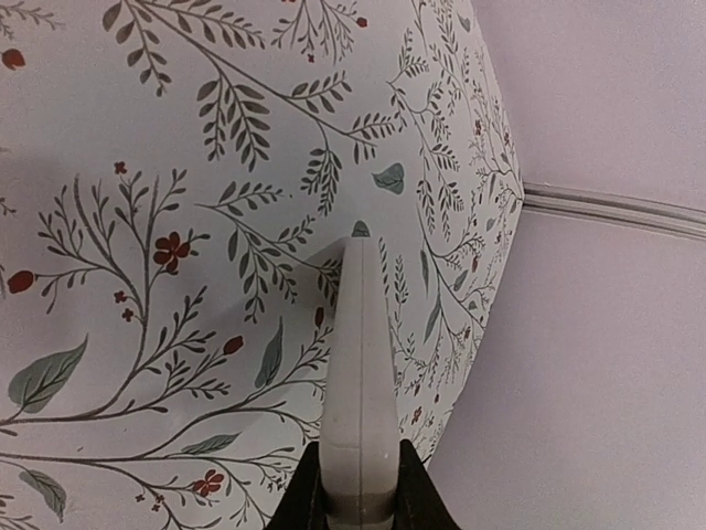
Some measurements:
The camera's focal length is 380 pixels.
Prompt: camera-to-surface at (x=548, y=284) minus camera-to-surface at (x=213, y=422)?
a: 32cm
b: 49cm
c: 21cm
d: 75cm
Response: a

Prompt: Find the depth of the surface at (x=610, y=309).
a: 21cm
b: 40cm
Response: b

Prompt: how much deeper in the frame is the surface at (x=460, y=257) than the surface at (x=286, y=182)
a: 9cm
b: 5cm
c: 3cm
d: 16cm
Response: d

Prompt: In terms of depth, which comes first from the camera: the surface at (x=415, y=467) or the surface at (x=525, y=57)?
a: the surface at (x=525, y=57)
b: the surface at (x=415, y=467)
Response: b

